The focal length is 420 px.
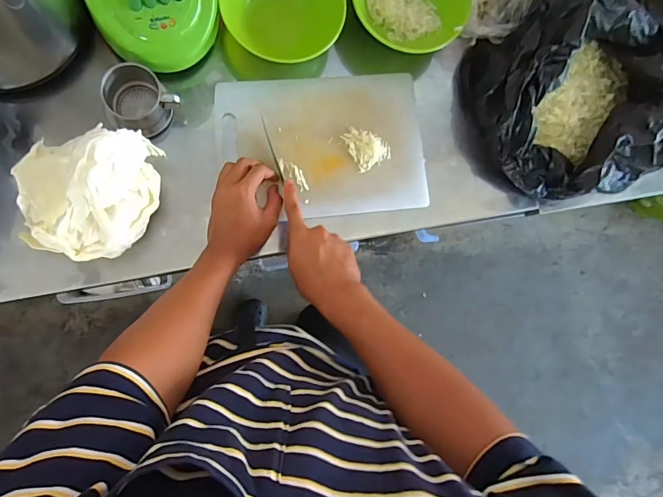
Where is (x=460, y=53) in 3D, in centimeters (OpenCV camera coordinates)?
(20.5, -31.7, 70.1)

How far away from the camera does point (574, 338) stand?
1.577 m

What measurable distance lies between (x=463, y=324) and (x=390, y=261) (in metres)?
0.330

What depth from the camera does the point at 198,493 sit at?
0.249 meters

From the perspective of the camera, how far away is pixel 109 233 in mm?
479

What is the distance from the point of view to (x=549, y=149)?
2.088 feet

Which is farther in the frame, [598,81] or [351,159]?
[598,81]

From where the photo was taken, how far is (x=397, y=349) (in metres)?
0.442

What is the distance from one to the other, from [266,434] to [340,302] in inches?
7.36

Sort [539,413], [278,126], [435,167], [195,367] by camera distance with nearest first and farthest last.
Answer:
1. [195,367]
2. [278,126]
3. [435,167]
4. [539,413]

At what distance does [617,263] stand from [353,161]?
141.0 cm

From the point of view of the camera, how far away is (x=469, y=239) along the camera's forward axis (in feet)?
4.910

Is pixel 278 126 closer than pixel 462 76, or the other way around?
pixel 278 126

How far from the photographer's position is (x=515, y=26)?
2.046ft

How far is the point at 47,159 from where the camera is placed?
0.444 metres

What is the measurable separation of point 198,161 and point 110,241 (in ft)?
0.568

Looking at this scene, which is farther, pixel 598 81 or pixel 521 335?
pixel 521 335

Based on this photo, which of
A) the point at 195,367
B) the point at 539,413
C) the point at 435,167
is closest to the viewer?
the point at 195,367

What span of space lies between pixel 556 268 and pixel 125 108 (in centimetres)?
148.5

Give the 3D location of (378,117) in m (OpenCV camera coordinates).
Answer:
(0.067, -0.196, 0.633)

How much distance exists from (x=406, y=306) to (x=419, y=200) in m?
0.874

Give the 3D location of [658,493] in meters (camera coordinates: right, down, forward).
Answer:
(1.139, 0.861, 1.614)

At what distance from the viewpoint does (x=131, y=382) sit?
0.341 meters
